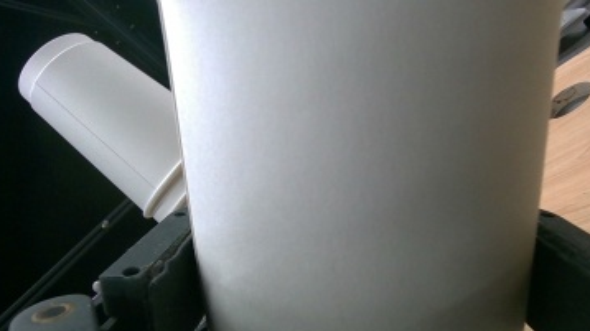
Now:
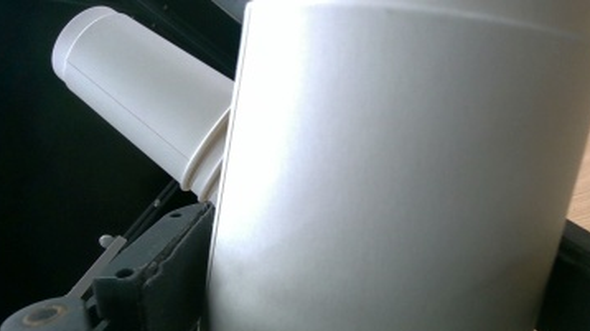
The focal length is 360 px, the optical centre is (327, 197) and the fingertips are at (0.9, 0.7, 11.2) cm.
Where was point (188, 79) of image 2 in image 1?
[158, 110]
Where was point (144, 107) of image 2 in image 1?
[111, 134]
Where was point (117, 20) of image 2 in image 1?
[92, 48]
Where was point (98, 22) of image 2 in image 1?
[71, 49]
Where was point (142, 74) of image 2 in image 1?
[112, 102]
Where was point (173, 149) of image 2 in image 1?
[139, 176]
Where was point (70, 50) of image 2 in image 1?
[40, 73]
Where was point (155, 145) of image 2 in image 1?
[121, 172]
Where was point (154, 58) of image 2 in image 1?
[125, 87]
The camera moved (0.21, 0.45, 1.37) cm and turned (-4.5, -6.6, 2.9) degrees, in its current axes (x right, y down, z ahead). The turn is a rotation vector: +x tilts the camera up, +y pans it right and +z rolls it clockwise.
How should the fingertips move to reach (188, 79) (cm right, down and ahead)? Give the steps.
In image 1: (158, 110)
Lens distortion: small
With the camera's turn undone = (158, 110) rotated by (4.5, 6.6, -2.9) degrees = (199, 92)
Shift in y = 92 - 79 = 13 px
Pixels from centre = 92 - 197 = -105 px
Depth = (focal length × move down - pixels from centre × move ahead) / shift = (360 × 0.45 - (-105) × 1.37) / 13 = (162 - (-143.85)) / 13 = 305.85 / 13 = 23.5 cm
Right of the camera = (x - centre x) × depth / focal length = (188 - 327) × 23.5 / 360 = -9.1 cm
Down from the camera = (y - centre y) × depth / focal length = (79 - 197) × 23.5 / 360 = -7.7 cm
Offset = (right, down, depth) - fingertips = (-9.1, -7.7, 23.5) - (0.9, 0.7, 11.2) = (-10.0, -8.4, 12.3) cm
Between the fingers? no
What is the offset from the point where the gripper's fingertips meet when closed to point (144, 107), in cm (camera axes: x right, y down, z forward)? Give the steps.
In image 1: (111, 134)
Lens distortion: small, but the shift is too small to rely on once the turn is undone
Depth ≈ 22.4 cm
Right of the camera = (x - centre x) × depth / focal length = (144 - 327) × 22.4 / 360 = -11.4 cm
Down from the camera = (y - centre y) × depth / focal length = (107 - 197) × 22.4 / 360 = -5.6 cm
Offset = (right, down, depth) - fingertips = (-11.4, -5.6, 22.4) - (0.9, 0.7, 11.2) = (-12.3, -6.3, 11.2) cm
Between the fingers? no
